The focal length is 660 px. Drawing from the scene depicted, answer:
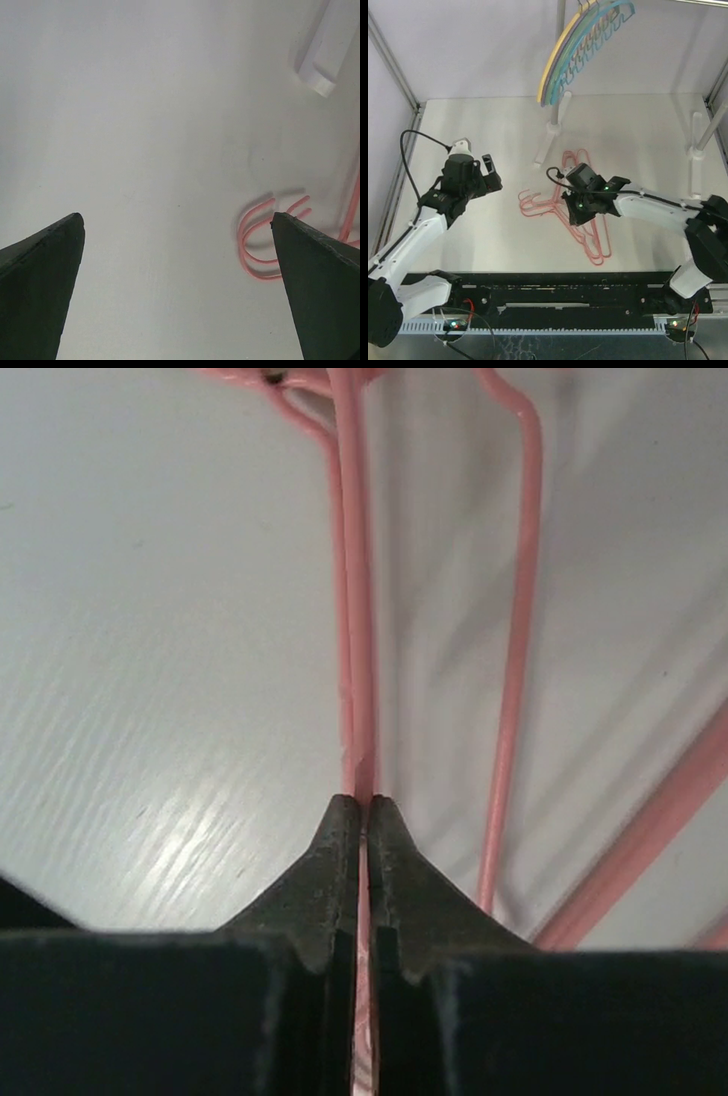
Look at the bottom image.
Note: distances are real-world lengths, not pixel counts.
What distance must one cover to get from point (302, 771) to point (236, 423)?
91mm

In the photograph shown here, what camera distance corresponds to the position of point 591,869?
180mm

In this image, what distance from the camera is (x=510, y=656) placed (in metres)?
0.160

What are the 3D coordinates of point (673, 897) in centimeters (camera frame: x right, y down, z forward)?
(8.6, 4.6, 17.9)

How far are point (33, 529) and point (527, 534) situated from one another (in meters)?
0.127

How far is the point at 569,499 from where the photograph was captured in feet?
0.466

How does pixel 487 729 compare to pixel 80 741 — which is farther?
pixel 80 741

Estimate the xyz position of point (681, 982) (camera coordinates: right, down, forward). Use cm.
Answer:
(1.6, 1.3, 3.2)

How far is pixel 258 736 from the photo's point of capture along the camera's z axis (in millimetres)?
185

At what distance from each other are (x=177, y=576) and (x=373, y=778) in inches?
2.93

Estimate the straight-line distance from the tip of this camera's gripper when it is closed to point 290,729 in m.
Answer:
0.043

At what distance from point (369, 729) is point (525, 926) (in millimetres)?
77

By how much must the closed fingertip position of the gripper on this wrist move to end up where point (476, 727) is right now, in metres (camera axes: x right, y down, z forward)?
(0.029, -0.018, 0.021)

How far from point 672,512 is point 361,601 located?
0.072 m

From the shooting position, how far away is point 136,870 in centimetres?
21.8

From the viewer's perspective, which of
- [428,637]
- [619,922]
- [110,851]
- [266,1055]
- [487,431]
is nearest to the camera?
[266,1055]

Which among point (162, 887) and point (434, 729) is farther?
point (162, 887)

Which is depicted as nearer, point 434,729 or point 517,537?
point 517,537

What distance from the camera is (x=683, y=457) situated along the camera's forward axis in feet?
0.440

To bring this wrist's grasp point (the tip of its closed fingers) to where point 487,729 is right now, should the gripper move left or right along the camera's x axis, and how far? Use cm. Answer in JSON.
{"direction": "right", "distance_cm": 3.2}

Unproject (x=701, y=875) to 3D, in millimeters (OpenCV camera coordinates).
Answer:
(91, 39, 174)

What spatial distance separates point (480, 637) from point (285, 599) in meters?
0.050

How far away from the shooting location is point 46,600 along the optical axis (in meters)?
0.181

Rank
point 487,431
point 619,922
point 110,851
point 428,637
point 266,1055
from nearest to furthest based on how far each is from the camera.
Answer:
point 266,1055 < point 487,431 < point 428,637 < point 619,922 < point 110,851

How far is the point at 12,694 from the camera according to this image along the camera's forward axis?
0.197 m

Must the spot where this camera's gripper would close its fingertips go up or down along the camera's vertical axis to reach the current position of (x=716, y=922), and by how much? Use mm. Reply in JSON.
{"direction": "down", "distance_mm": 36}

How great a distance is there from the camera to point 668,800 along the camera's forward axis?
167 millimetres
